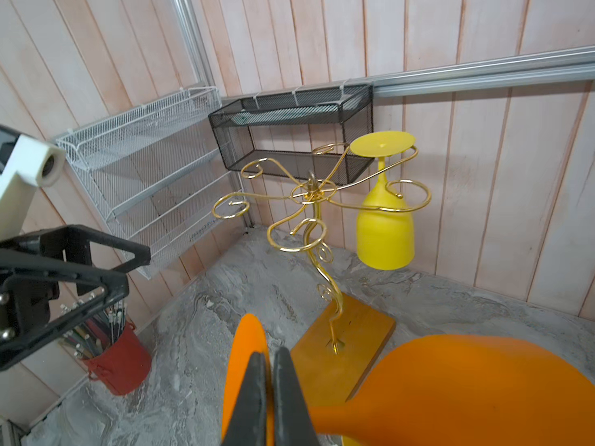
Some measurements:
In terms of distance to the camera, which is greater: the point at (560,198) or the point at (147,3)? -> The point at (147,3).
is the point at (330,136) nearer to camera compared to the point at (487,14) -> No.
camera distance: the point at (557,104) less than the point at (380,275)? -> Yes.
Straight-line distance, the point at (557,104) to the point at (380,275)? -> Roughly 39.4 cm.
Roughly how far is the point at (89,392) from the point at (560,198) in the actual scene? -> Roughly 91.6 cm.
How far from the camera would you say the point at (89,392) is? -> Roughly 53.3 cm.
